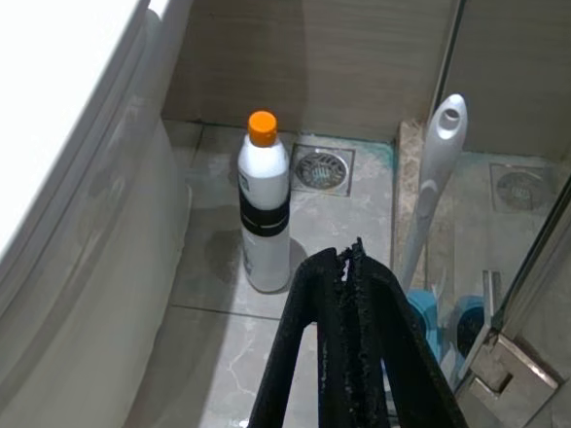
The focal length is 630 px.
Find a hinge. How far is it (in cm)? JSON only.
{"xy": [512, 370], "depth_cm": 47.2}
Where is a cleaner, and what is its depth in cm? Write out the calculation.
Location: (266, 205)
Endpoints: (239, 202), (290, 201)
Apparent size = sqrt((290 - 239)^2 + (202 - 201)^2) = 51 px
Actual size: about 6.1 cm
Depth = focal length * actual size / apparent size = 630 * 6.1 / 51 = 75.4 cm
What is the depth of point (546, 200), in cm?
41.4
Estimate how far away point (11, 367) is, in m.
0.428
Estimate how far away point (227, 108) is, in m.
1.046
